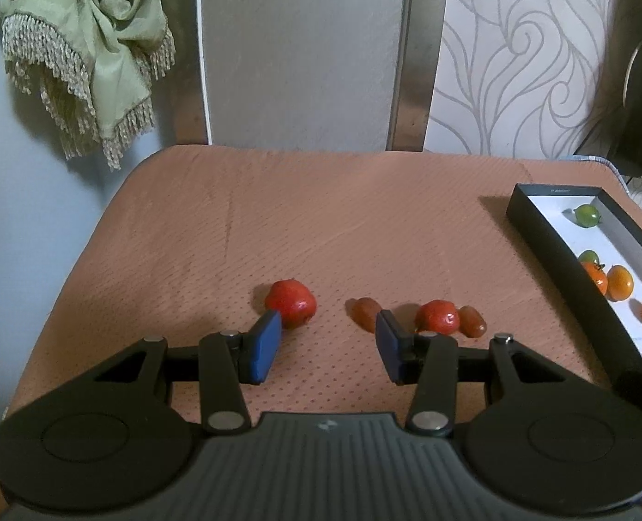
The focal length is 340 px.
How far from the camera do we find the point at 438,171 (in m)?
0.429

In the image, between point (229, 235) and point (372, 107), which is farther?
point (372, 107)

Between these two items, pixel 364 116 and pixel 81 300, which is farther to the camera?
pixel 364 116

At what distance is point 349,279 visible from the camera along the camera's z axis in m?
0.283

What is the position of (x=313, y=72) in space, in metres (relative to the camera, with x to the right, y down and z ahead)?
(-0.012, -0.259, 0.428)

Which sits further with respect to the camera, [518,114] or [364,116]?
[518,114]

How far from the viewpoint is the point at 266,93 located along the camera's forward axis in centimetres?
44.5

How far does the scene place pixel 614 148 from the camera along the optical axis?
501mm

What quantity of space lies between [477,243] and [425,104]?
255 millimetres

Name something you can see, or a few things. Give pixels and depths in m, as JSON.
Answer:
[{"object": "glossy skin", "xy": [291, 303], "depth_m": 0.233}, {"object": "salmon-pink woven tabletop", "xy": [330, 225], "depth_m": 0.335}]

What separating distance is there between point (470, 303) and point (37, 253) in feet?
1.818

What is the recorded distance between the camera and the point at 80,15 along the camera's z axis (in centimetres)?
22.7

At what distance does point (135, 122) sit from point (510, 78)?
1.999 feet

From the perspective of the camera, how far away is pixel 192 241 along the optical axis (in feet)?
1.019

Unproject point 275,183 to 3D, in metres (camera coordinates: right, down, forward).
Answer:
(-0.053, -0.088, 0.388)

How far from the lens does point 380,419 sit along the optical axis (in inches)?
2.51

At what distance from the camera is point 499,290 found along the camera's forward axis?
0.276 m

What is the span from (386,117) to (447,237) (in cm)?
24.8
